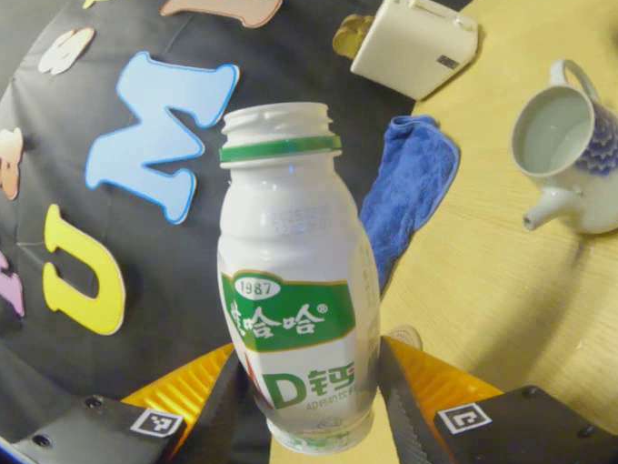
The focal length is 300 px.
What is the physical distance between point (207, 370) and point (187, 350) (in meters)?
0.74

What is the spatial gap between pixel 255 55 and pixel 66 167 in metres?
0.63

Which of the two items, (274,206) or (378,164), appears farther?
(378,164)

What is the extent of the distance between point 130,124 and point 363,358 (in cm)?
74.7

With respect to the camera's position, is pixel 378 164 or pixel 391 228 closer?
pixel 391 228

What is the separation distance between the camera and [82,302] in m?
0.65

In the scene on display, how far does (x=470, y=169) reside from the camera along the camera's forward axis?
312 mm

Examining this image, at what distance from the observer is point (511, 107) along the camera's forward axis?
0.24m

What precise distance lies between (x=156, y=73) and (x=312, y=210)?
726 mm

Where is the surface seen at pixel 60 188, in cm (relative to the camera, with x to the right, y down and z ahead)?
(-72.5, -13.2, 60.6)

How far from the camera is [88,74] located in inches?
20.81

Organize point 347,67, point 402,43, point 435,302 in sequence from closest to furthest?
point 435,302
point 402,43
point 347,67

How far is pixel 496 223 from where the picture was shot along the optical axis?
9.41 inches

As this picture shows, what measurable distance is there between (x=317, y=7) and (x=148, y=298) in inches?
37.73

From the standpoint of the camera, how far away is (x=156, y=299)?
2.195 feet

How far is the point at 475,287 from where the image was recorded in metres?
0.24

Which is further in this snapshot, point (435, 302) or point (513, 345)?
point (435, 302)

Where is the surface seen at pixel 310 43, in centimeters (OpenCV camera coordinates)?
(0.5, -49.6, 54.2)

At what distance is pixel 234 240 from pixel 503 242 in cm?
23.8

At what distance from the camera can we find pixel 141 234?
2.067 feet

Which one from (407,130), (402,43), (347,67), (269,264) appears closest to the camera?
(269,264)

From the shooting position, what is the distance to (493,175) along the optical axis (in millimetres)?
262

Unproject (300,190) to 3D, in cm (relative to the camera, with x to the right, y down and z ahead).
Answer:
(-0.3, -1.4, 8.8)
